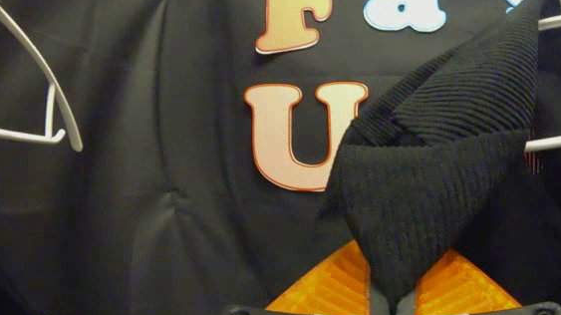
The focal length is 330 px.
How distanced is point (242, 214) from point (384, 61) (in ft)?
2.129

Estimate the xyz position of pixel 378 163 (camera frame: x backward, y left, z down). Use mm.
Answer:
(-124, -39, 4)

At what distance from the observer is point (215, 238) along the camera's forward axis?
974mm

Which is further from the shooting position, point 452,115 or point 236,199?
point 236,199

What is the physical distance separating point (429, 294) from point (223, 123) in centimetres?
90.4

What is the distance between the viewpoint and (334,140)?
82.9cm

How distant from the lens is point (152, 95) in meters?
0.913

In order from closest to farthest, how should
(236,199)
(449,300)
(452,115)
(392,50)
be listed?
(449,300) < (452,115) < (392,50) < (236,199)

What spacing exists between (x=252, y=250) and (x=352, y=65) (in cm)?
69.6

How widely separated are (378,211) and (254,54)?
2.812 feet

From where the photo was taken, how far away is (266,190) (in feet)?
3.022

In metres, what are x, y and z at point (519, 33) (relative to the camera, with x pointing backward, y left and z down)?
(-0.125, -0.129, -0.074)

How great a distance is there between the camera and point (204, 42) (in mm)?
932

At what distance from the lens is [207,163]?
0.955m

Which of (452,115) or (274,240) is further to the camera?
(274,240)

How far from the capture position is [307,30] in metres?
0.834

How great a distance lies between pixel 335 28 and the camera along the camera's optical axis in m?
0.812

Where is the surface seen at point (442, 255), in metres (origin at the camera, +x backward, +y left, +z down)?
(-0.106, -0.057, 0.046)

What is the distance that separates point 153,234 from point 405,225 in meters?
0.893

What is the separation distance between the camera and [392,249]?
10.6 centimetres

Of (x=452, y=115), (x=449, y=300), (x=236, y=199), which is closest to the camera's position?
(x=449, y=300)

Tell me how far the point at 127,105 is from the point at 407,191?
2.844 feet
